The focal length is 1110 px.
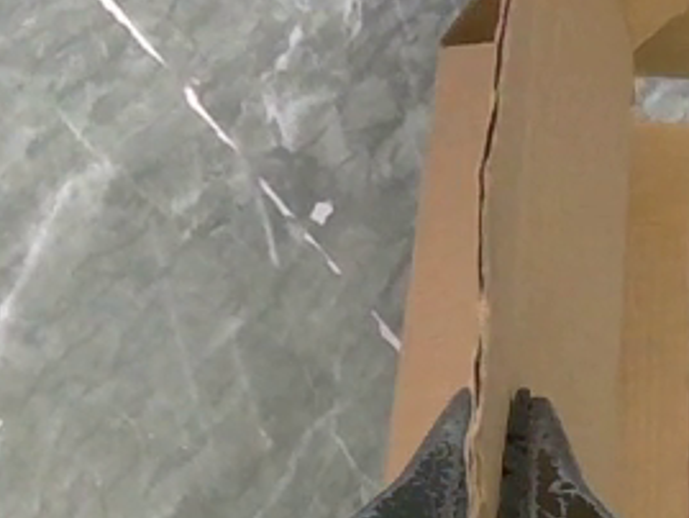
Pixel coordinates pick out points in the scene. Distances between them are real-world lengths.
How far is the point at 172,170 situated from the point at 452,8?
11.2cm

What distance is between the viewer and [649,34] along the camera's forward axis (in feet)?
0.887

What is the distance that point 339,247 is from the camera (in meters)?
0.361

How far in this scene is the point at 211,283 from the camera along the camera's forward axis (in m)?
0.358

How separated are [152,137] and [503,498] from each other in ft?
0.955

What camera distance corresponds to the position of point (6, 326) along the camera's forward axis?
1.167 ft

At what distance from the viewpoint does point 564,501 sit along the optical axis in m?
0.099

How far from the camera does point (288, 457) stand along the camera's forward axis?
1.108 feet

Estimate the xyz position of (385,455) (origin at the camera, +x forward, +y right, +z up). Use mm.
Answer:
(336, 13, -59)

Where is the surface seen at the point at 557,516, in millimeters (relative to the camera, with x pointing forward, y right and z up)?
(95, 19, -23)

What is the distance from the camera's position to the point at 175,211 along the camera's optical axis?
0.367 meters

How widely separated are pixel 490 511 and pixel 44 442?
263 mm

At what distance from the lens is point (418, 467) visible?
11.2cm

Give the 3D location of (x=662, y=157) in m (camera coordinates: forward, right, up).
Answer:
(0.362, 0.107, 0.034)

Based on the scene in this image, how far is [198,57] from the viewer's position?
38.7 cm

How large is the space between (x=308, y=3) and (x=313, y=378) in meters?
0.134

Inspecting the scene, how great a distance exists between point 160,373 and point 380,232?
0.080 m
